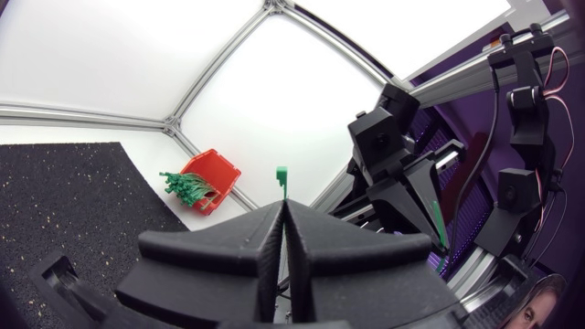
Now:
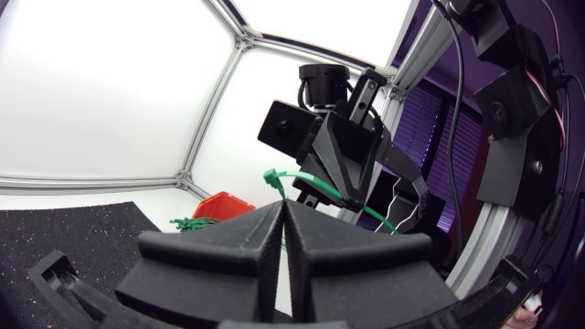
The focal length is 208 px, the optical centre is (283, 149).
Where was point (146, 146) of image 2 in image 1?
[145, 85]
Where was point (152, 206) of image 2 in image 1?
[137, 149]
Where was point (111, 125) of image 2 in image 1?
[116, 56]
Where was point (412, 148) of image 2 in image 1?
hidden
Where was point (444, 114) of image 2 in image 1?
[430, 134]
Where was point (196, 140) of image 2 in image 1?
[195, 89]
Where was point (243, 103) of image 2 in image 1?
[254, 66]
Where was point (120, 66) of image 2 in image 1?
out of view
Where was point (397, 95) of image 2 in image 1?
hidden
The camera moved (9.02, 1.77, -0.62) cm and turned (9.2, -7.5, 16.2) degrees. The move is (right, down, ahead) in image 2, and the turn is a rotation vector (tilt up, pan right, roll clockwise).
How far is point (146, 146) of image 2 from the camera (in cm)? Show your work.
In image 1: (145, 85)
Lens distortion: too large to triangulate
Estimated depth ≈ 67.0 cm
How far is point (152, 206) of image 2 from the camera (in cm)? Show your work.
In image 1: (137, 149)
Lens distortion: too large to triangulate
Estimated depth ≈ 60.1 cm
